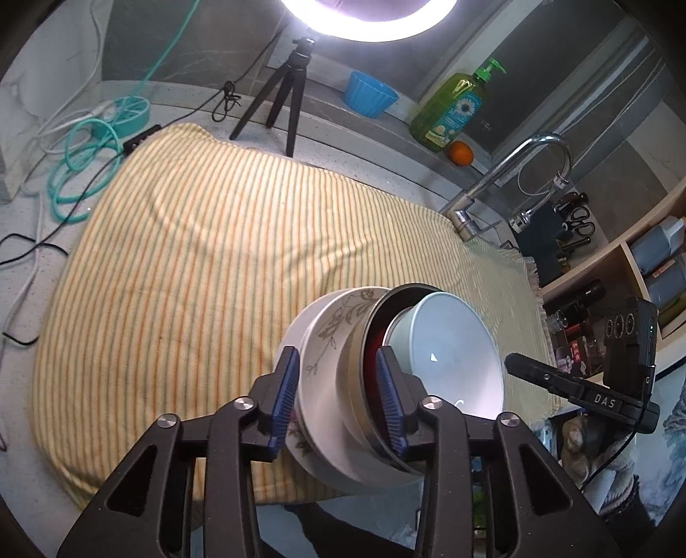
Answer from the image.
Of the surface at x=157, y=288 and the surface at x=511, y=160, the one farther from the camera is the surface at x=511, y=160.
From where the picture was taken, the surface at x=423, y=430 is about 72 mm away.
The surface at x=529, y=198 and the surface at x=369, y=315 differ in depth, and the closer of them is the surface at x=369, y=315.
